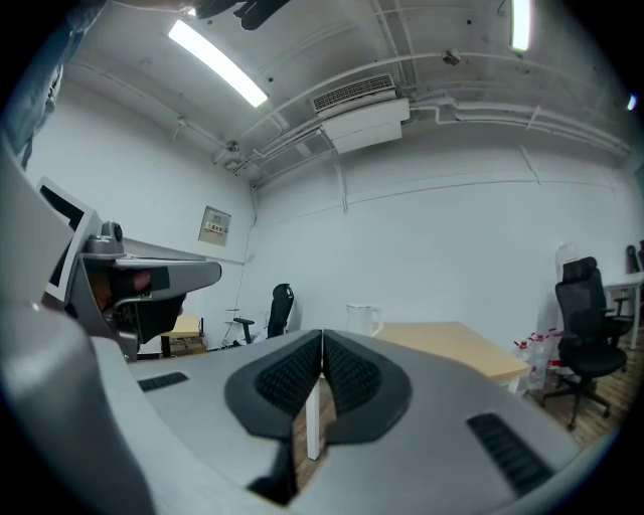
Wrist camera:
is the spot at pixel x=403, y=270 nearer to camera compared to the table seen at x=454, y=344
No
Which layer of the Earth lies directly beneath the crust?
The mantle lies directly beneath the crust.
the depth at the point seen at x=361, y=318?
Around 74cm
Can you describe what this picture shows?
It is a wide fisheye view from a gripper, looking past its grey and black jaws into a white-walled room with tables, office chairs, and pipes and lights on the ceiling.
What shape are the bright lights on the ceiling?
They are long, narrow strips.
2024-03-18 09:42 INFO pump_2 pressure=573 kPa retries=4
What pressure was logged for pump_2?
The logged pressure was 573 kPa.
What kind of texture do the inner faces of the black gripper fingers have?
They have a bumpy, grid-like texture.
